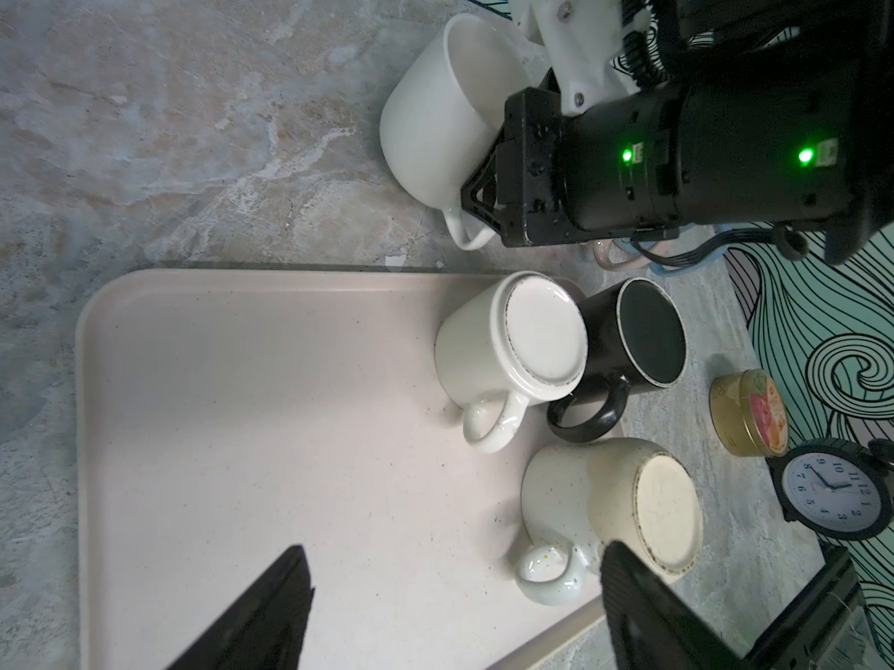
lateral move to align with the tilted white mug seen at x=436, y=116 - Left by 0.8 cm
fingertip plane to the tilted white mug seen at x=436, y=116 - 21.3 cm
